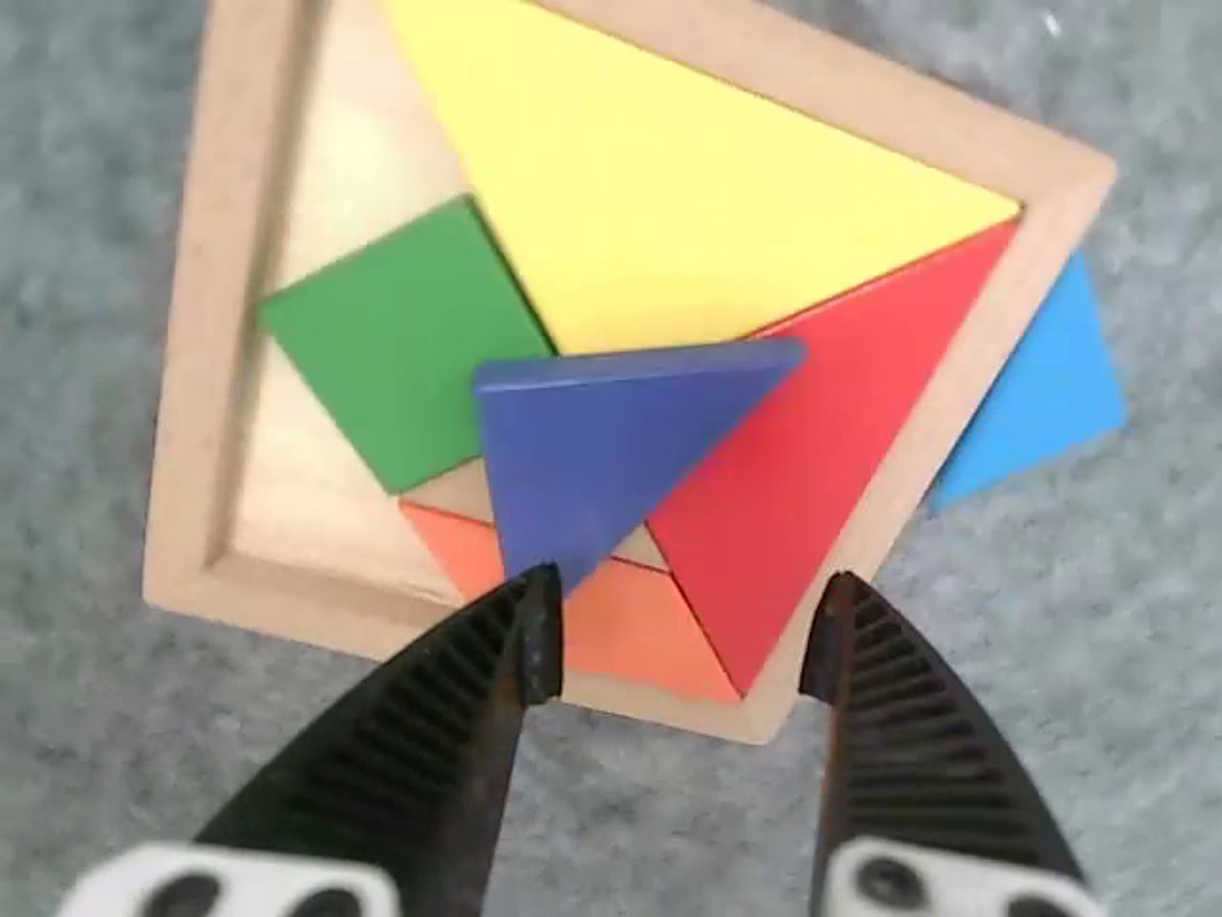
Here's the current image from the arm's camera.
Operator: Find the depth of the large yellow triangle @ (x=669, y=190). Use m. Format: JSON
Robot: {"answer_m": 0.124}
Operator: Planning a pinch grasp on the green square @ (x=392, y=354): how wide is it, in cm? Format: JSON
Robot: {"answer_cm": 3.7}
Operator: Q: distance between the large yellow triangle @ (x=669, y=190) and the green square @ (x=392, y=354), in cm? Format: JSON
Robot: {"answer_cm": 4.9}
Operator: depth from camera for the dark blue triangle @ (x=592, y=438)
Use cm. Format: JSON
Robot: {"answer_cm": 13.4}
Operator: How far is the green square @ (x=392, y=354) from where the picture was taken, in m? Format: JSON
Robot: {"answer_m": 0.134}
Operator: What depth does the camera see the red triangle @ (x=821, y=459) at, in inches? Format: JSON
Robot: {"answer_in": 5.8}
